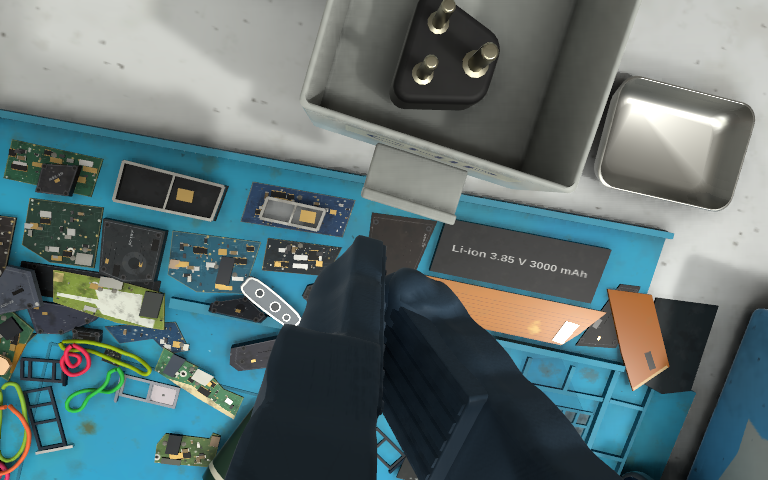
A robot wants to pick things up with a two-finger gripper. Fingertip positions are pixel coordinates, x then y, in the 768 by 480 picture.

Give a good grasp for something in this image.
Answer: [[645, 219], [682, 73]]

